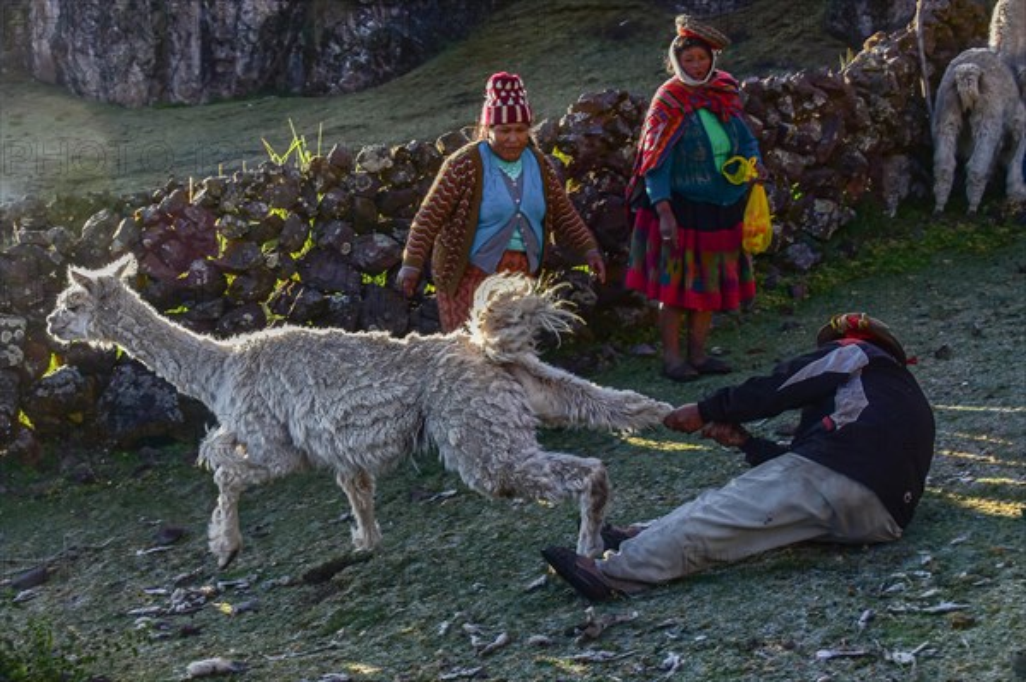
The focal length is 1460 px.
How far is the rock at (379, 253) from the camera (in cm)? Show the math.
Endpoints: (351, 253), (401, 253)
Physical size: about 31.0 cm
Size in the image = 401 - 351 = 50 px
Depth = focal length * physical size / size in the image = 1460 * 31.0 / 50 = 905.2 cm
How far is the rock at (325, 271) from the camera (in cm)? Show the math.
Endpoints: (297, 266), (361, 277)
Physical size: about 39.9 cm
Size in the image = sqrt((361 - 297)^2 + (277 - 266)^2) = 65 px
Depth = focal length * physical size / size in the image = 1460 * 39.9 / 65 = 896.2 cm
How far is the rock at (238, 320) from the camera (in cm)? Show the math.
Endpoints: (216, 328), (266, 317)
Physical size: about 31.3 cm
Size in the image = sqrt((266 - 216)^2 + (328 - 317)^2) = 51 px
Depth = focal length * physical size / size in the image = 1460 * 31.3 / 51 = 896.0 cm
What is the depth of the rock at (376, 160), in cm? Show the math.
Endpoints: (355, 158), (392, 158)
Physical size: about 23.0 cm
Size in the image = 392 - 355 = 37 px
Depth = focal length * physical size / size in the image = 1460 * 23.0 / 37 = 907.6 cm
